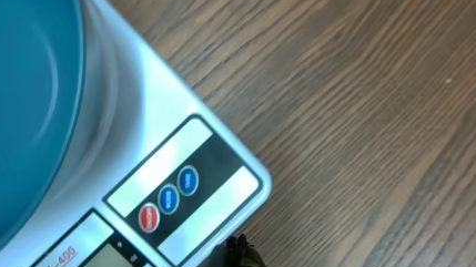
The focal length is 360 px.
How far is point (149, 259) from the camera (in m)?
0.193
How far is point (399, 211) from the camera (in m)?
0.216
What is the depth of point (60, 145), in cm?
11.0
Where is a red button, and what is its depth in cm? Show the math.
Location: (148, 218)
Edge pixels: (149, 203), (149, 232)
Size in the image = 232 - 203 = 29 px
Physical size ~ 1.6 cm
Depth = focal length * physical size / size in the image = 360 * 1.6 / 29 = 19.9 cm
